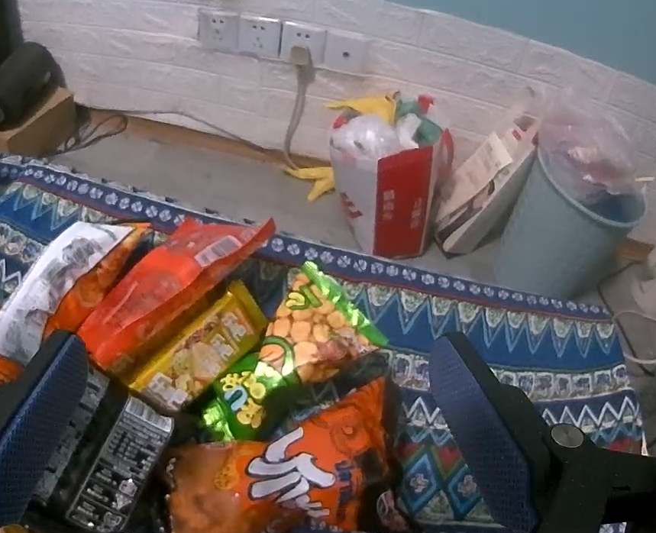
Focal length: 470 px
> What's the camera depth reading for pixel (257, 165) (centimeters)?
About 102.2 cm
> Depth order question: does pixel (69, 101) come after pixel (259, 484) going away from the camera? True or false?
True
> How far off is pixel (25, 397) from pixel (98, 129) (centimeters)?
About 112.7 cm
> Estimate the distance between the camera and pixel (112, 222). [centimeters]
About 38.1 cm
> Pixel (98, 129) vs pixel (25, 397), which is nearer the lens?
Pixel (25, 397)
> Estimate depth: pixel (372, 172). [centimeters]
About 72.1 cm
> How distant is pixel (112, 222) from pixel (257, 165) (centimeters)?
About 66.9 cm
